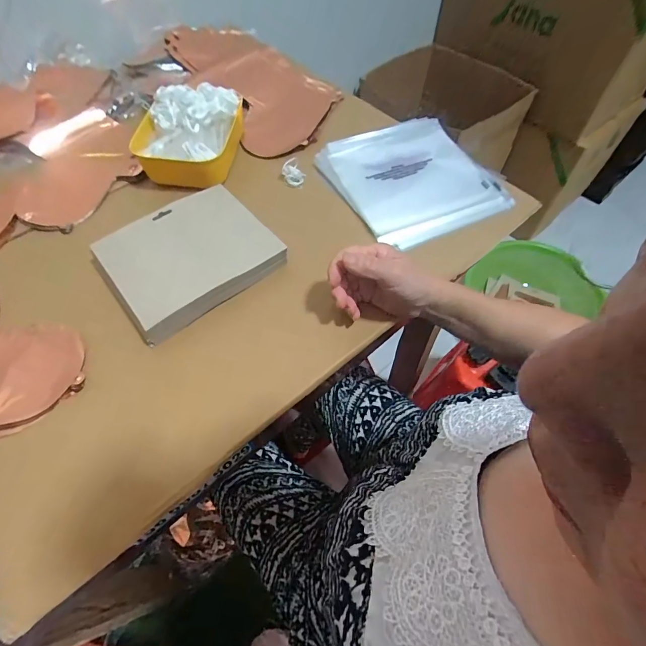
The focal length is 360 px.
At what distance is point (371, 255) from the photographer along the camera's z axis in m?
0.382

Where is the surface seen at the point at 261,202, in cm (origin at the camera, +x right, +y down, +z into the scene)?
(-10.2, -19.9, 59.5)

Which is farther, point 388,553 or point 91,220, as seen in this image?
point 91,220

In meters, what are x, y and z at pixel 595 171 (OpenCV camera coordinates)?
(1.205, -0.669, 1.592)

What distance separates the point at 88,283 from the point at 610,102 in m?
1.776

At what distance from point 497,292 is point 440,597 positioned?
56.16 inches

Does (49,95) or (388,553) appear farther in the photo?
(49,95)

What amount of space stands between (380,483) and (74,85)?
2.659 feet

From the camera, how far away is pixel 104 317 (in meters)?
0.422

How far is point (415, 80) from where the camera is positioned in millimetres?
1230

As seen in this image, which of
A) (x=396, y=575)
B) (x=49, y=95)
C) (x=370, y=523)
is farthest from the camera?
(x=49, y=95)

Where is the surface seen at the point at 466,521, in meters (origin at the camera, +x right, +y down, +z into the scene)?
(0.083, 0.114, 0.208)

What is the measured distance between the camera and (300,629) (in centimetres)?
45.8

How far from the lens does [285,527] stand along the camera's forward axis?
0.511 m

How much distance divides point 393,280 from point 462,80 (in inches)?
48.92

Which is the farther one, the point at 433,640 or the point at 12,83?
the point at 12,83

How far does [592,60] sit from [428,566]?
1.602 metres

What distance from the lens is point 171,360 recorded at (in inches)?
16.71

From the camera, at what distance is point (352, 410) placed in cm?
59.6

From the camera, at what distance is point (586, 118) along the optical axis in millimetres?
1443

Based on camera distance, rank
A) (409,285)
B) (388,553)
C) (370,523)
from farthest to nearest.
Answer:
1. (409,285)
2. (370,523)
3. (388,553)

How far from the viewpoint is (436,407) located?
1.131 feet

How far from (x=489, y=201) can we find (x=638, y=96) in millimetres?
1516
